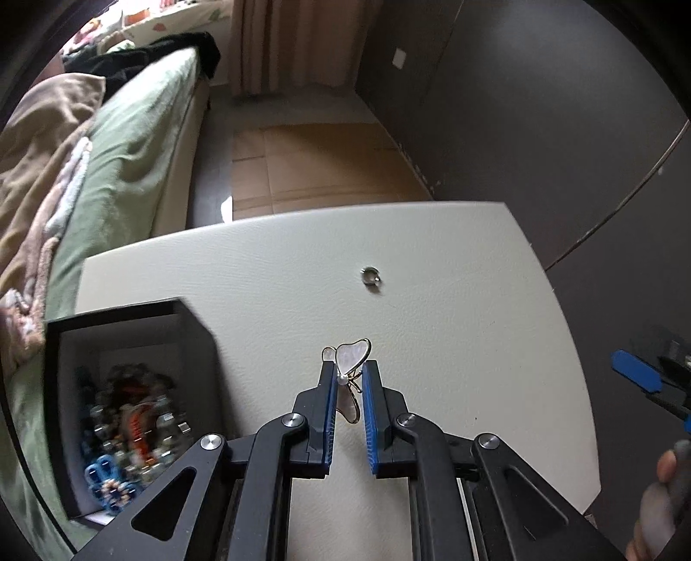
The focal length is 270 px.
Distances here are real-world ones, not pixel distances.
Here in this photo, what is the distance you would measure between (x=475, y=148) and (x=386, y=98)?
0.612 meters

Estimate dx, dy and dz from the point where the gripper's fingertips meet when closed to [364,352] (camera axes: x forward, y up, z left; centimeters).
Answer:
(1.7, 0.6, -1.0)

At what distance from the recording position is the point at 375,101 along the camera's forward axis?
103.3 cm

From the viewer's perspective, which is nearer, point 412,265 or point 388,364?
point 388,364

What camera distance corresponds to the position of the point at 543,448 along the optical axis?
14.8 centimetres

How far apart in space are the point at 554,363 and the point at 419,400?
14.2cm

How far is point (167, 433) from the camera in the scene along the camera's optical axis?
95 mm

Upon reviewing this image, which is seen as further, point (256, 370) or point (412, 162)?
point (412, 162)

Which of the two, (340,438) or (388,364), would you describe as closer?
(340,438)

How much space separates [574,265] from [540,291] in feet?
1.259

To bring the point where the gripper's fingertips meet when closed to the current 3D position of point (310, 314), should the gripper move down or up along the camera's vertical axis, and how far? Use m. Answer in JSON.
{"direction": "up", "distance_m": 0.026}

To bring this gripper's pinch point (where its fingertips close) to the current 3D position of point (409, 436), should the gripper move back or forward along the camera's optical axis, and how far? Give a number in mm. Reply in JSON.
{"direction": "back", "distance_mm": 56}

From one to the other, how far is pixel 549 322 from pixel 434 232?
13.9 cm

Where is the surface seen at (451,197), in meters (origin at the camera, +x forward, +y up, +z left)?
(0.780, 0.337, -0.341)

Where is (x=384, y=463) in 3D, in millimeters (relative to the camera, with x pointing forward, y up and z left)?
(68, -48, -11)

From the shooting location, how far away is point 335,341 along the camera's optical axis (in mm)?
163

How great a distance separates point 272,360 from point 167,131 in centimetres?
60.1

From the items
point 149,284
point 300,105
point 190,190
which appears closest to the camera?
point 149,284

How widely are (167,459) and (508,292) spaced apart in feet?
0.871

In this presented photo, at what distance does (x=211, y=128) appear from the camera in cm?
88.0

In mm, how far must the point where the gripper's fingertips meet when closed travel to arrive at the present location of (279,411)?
49

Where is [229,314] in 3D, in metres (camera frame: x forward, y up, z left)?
(0.157, -0.009, 0.075)

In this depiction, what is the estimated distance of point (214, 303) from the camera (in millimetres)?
158

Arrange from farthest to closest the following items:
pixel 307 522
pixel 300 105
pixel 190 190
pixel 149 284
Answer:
1. pixel 300 105
2. pixel 190 190
3. pixel 149 284
4. pixel 307 522

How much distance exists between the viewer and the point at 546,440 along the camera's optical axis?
0.495 ft

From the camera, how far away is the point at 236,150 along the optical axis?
2.739 feet

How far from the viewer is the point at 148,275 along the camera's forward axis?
15.5 cm
